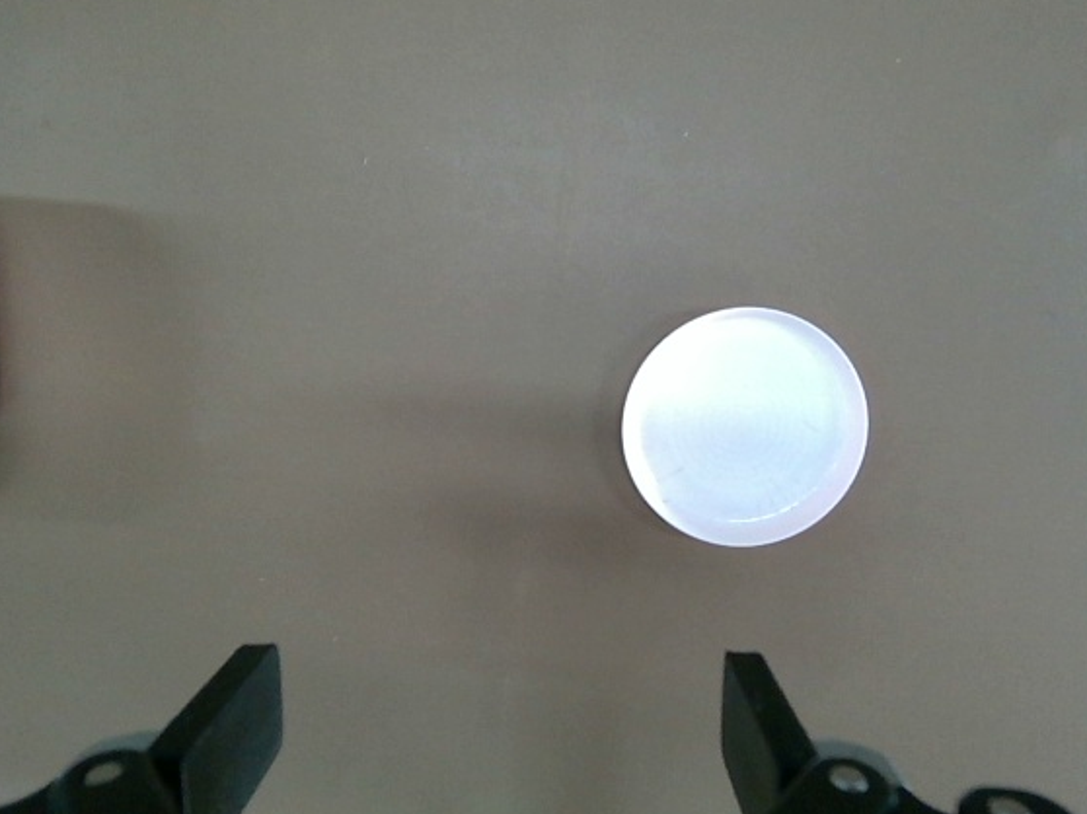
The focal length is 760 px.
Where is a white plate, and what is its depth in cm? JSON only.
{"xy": [745, 415], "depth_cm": 57.8}
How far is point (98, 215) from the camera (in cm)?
58.6
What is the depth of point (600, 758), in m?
0.639
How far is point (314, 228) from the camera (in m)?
0.580
